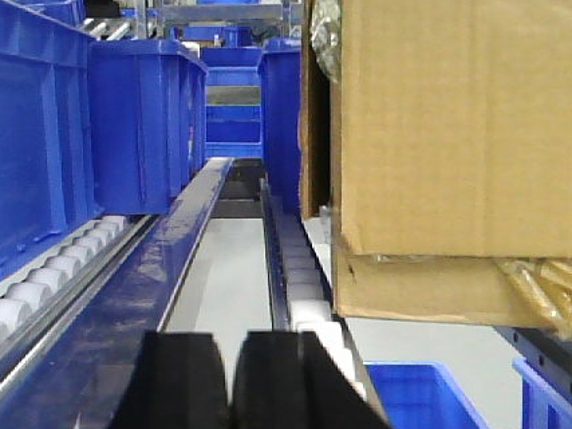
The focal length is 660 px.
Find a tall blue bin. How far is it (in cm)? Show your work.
Position in the image: (141, 117)
Endpoints: (144, 41), (150, 212)
Size in pixels = sqrt((150 - 144)^2 + (212 - 41)^2) = 171 px
Actual size ≈ 16.4 cm
Depth = focal length * actual size / size in pixels = 660 * 16.4 / 171 = 63.3 cm
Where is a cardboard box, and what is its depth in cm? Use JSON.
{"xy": [484, 130], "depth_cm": 31.3}
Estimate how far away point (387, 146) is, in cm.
32.0
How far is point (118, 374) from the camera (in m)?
0.288
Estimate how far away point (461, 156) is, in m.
0.316
